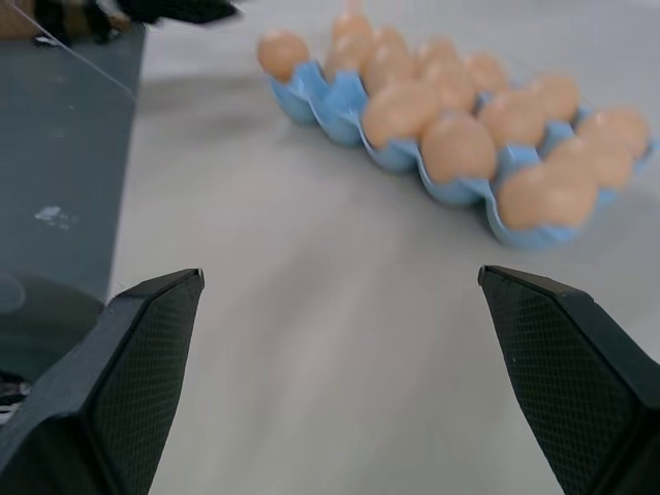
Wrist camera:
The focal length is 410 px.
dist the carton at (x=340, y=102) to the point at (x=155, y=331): 10 inches.
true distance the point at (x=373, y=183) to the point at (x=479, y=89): 4 inches.
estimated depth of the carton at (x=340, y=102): 11 inches.
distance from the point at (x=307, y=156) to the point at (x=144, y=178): 4 inches.
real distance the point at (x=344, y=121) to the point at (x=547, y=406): 8 inches.
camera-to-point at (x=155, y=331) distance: 3 inches.
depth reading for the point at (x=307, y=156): 11 inches.
